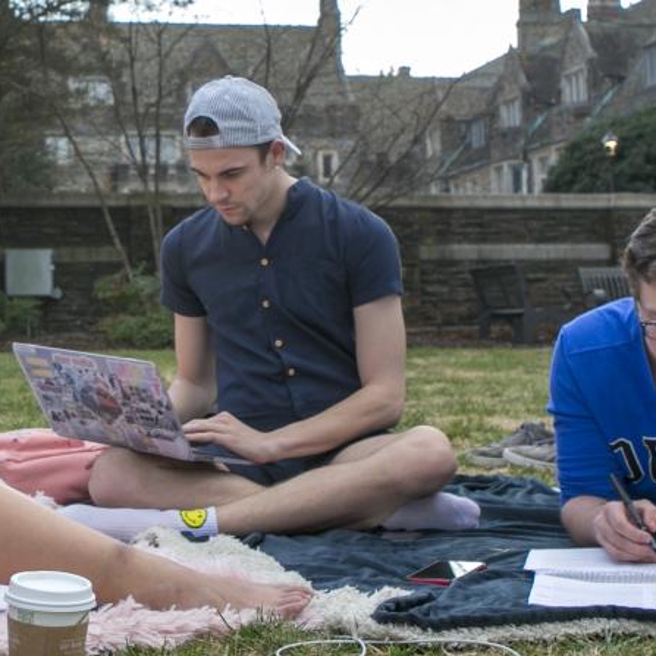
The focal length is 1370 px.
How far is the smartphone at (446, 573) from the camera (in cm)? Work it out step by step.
Edge pixels: (408, 577), (485, 566)
True span parallel to the image plane ~ 18.4 cm
Span in pixels = sqrt((485 - 408)**2 + (577 - 566)**2) = 78 px
Distance = focal length * true span / span in pixels = 1370 * 18.4 / 78 = 323.2 cm
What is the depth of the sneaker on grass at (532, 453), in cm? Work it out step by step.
Edge pixels: (502, 457), (555, 452)
True span parallel to the image plane ~ 22.2 cm
Span in pixels = sqrt((555 - 502)**2 + (457 - 452)**2) = 53 px
Distance = focal length * true span / span in pixels = 1370 * 22.2 / 53 = 573.8 cm
